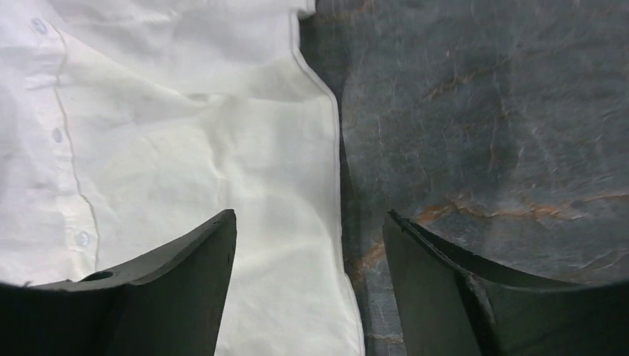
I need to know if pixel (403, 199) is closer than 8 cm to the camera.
no
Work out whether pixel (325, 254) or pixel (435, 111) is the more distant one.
pixel (325, 254)
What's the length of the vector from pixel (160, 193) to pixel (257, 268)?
9.0 cm
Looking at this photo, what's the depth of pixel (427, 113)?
16.1 cm
